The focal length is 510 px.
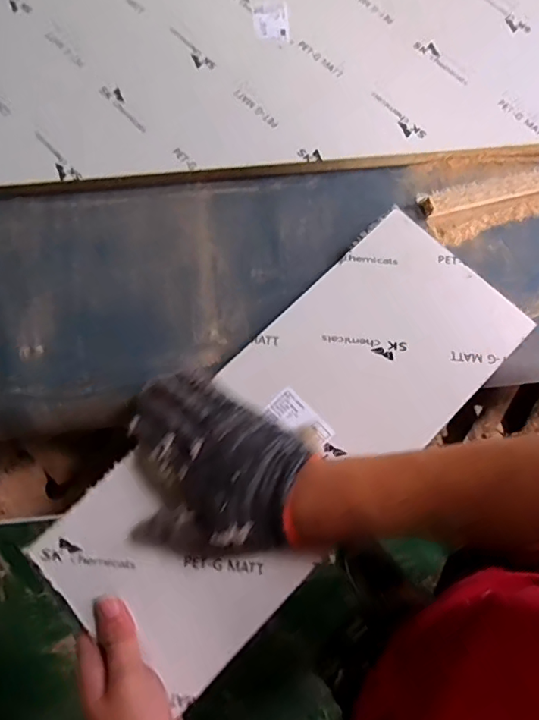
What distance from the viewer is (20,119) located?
0.58 meters

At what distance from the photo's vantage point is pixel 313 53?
0.57 m

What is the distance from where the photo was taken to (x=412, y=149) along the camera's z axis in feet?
1.74

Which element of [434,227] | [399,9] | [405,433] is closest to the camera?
[405,433]

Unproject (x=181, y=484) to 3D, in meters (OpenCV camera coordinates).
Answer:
(-0.068, 0.100, 0.421)

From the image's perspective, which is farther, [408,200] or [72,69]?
[72,69]

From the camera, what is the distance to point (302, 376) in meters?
0.47

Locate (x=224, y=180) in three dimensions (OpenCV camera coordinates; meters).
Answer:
(-0.047, -0.195, 0.547)

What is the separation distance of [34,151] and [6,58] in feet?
0.45

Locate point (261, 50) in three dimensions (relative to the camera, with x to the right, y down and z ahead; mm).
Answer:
(-7, -361, 580)

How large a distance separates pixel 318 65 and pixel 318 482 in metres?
0.47

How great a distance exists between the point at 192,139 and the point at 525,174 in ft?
1.19

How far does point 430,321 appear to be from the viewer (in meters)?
0.47

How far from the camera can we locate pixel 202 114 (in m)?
0.56

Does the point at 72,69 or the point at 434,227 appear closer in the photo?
the point at 434,227

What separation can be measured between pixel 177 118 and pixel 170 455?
0.37 metres

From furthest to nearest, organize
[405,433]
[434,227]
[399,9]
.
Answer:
1. [399,9]
2. [434,227]
3. [405,433]

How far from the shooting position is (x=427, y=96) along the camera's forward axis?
1.782ft

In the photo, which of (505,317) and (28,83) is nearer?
(505,317)

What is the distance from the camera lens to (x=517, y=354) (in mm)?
486

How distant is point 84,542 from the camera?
449 millimetres

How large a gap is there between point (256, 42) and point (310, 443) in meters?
0.47

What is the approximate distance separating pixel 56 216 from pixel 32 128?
0.347ft
